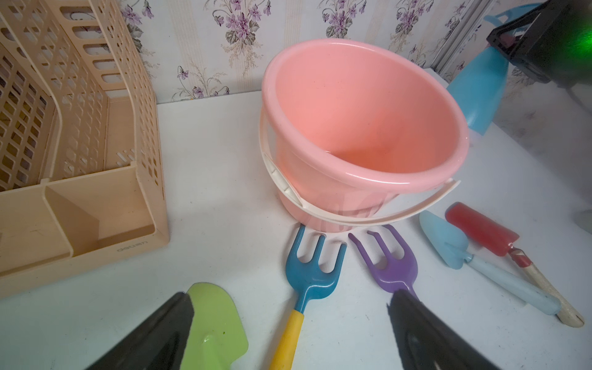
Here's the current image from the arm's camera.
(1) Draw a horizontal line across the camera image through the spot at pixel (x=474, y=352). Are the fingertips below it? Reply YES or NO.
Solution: NO.
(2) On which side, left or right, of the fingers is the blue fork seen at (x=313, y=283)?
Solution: right
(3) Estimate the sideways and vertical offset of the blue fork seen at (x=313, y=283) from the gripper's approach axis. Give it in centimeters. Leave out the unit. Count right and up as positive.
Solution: [2.7, -13.8]
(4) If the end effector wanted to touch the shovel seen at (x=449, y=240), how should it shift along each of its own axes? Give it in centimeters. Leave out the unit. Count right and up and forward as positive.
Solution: [25.6, -14.4, 20.0]
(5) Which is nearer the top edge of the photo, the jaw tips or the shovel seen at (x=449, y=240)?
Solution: The shovel seen at (x=449, y=240).
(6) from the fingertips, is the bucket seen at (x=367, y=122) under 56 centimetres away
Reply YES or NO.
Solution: YES.
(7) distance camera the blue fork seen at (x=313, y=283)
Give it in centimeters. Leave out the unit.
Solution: 26.5
